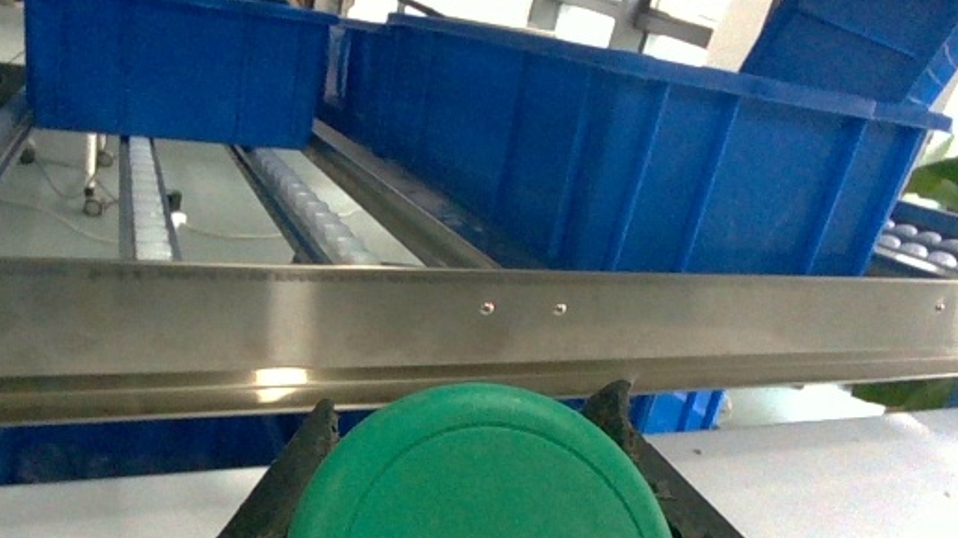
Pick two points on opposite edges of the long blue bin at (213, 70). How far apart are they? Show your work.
Real size ~ 31.0 cm
Opposite edges: (26, 46), (319, 84)
Apparent size = sqrt((319 - 26)**2 + (84 - 46)**2) = 295 px
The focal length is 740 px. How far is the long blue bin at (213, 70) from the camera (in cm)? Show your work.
Distance from the camera = focal length * real size / apparent size = 740 * 31.0 / 295 = 77.8 cm
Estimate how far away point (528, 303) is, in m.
0.461
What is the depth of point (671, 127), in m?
0.493
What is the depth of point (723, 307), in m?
0.510
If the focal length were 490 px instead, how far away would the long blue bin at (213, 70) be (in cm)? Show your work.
Distance from the camera = focal length * real size / apparent size = 490 * 31.0 / 295 = 51.5 cm
